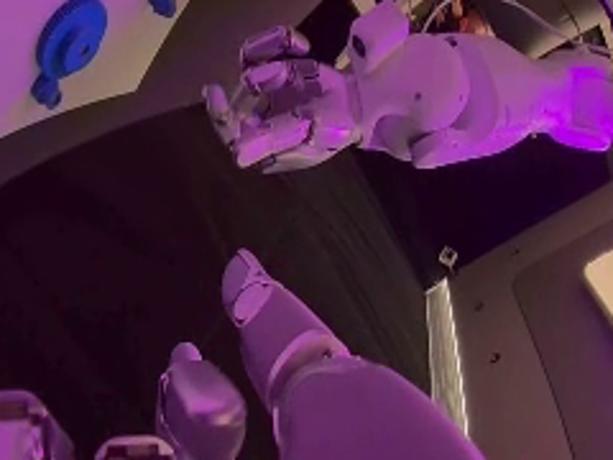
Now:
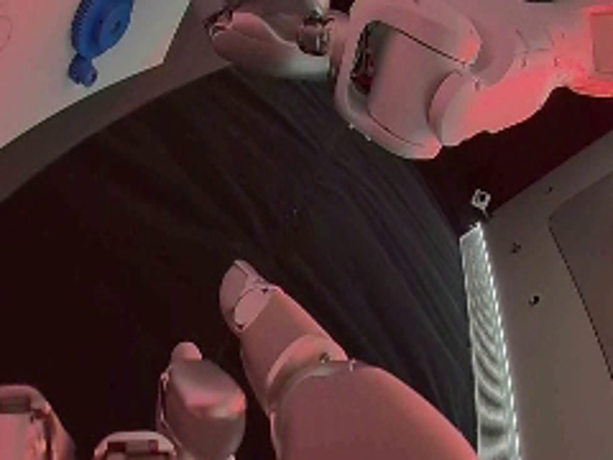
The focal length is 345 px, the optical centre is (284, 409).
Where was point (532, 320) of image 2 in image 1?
[492, 378]
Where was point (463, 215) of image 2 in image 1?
[430, 271]
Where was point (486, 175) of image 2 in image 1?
[455, 233]
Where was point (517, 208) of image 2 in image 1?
[482, 267]
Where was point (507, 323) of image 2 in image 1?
[467, 379]
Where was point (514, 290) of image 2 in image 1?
[476, 347]
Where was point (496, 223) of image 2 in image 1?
[461, 280]
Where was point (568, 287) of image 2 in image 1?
[528, 348]
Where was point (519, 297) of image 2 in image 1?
[480, 354]
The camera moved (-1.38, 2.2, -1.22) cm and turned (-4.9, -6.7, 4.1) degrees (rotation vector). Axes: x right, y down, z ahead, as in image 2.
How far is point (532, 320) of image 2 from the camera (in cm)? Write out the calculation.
In image 1: (492, 378)
Lens distortion: too large to triangulate
Depth: about 173.9 cm
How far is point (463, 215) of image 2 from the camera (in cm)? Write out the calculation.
In image 1: (430, 271)
Lens distortion: too large to triangulate
Depth: about 271.2 cm
